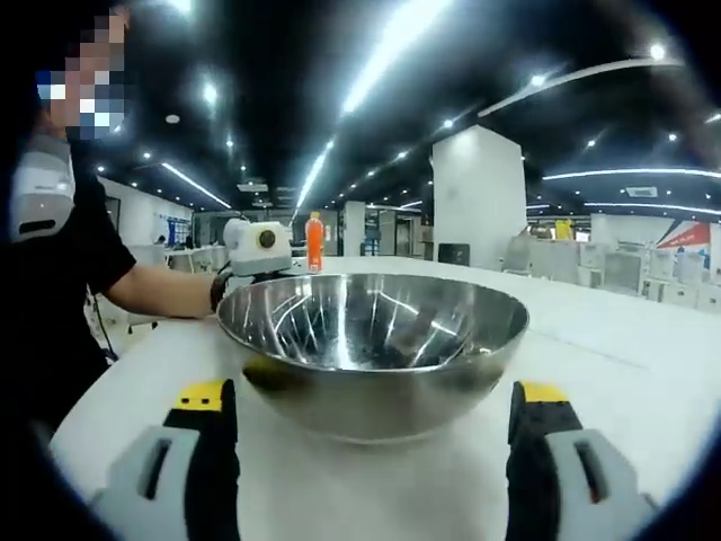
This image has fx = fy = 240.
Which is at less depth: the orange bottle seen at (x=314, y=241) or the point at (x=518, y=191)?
orange bottle seen at (x=314, y=241)
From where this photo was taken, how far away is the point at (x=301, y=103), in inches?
105.4
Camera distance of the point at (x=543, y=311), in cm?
41.1
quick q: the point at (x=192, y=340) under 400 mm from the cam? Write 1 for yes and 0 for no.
1
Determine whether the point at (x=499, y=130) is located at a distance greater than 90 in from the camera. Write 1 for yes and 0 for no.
1
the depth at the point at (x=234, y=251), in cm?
26.9
